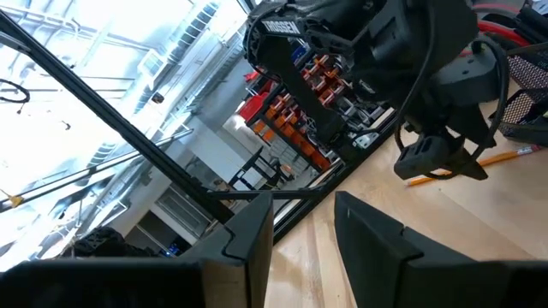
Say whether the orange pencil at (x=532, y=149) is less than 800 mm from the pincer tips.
yes
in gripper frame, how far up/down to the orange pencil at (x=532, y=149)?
down by 49 mm
